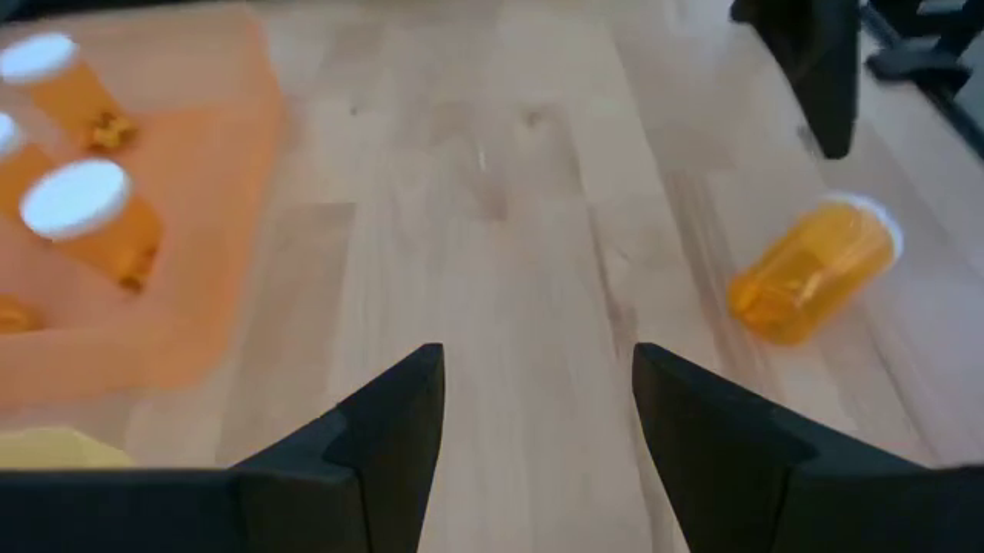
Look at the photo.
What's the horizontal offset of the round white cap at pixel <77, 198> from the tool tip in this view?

206 millimeters to the left

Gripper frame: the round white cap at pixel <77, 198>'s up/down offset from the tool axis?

13 millimeters up

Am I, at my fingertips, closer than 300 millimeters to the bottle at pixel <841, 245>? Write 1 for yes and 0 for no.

1

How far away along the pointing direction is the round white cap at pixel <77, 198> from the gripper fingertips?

131 millimeters

